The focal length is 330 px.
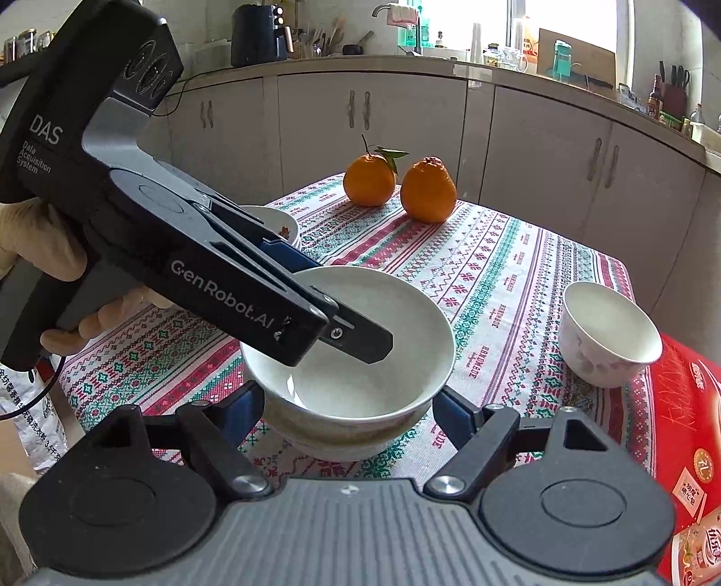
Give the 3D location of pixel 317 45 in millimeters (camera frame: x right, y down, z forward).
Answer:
(-150, -1239, 1214)

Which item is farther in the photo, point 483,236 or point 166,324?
point 483,236

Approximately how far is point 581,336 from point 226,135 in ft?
5.343

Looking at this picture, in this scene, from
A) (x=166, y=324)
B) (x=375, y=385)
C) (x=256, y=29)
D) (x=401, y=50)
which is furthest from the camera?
(x=401, y=50)

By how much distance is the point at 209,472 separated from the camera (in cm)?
6.2

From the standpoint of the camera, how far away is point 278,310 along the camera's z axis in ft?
0.299

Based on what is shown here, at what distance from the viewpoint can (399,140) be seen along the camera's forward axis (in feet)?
3.405

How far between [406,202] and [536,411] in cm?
32.8

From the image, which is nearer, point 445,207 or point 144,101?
point 144,101

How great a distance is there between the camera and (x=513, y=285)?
34.7 centimetres

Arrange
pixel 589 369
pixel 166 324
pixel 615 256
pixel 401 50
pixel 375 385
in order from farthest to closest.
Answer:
pixel 401 50 > pixel 615 256 > pixel 166 324 > pixel 589 369 > pixel 375 385

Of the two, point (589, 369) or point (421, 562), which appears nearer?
point (421, 562)

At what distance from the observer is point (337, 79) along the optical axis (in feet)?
3.260

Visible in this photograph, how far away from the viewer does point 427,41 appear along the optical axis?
1.147 meters

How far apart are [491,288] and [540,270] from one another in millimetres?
99

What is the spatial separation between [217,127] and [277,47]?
1.633 feet

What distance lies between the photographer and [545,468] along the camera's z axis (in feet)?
0.178

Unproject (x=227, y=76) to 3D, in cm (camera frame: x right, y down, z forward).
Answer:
(-54.0, -103.8, 116.2)

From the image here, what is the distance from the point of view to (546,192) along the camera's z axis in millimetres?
882

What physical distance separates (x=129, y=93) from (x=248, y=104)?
143.8 cm

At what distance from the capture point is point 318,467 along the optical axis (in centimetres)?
18.8

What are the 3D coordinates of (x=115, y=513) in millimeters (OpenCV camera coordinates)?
(-39, 34, 38)

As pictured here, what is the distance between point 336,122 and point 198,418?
1248 mm
